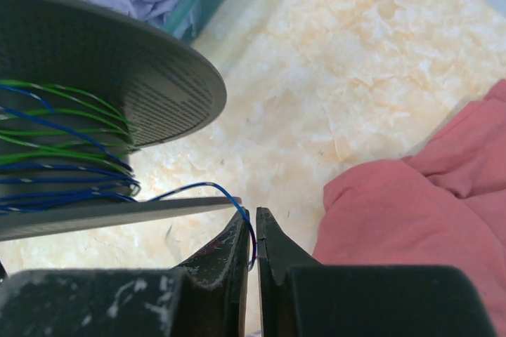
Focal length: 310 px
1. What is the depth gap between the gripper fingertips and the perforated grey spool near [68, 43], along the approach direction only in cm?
2.2 cm
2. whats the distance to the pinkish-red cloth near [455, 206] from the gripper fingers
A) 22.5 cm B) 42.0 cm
A)
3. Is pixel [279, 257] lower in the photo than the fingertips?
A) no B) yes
B)
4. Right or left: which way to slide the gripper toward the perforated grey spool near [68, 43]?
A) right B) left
B)
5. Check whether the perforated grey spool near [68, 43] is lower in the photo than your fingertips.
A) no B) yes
A)
